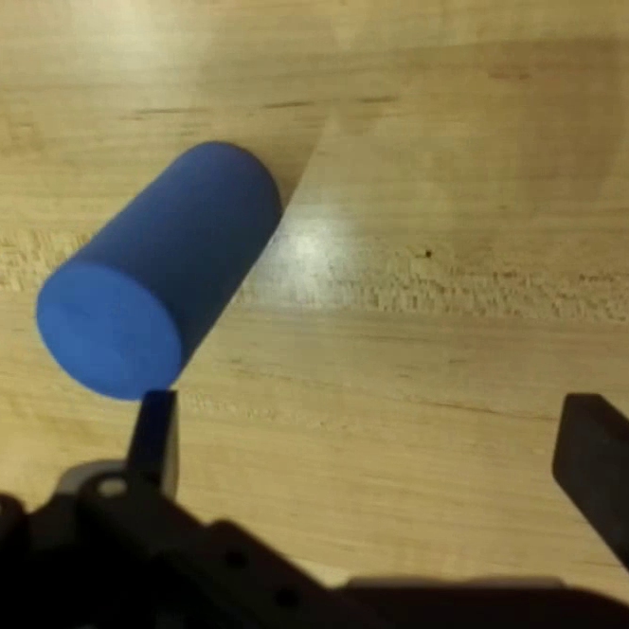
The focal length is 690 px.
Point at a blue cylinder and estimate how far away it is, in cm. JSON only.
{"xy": [134, 299], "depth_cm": 14.5}
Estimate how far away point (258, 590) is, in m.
0.084
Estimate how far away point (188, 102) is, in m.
0.199
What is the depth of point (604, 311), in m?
0.191
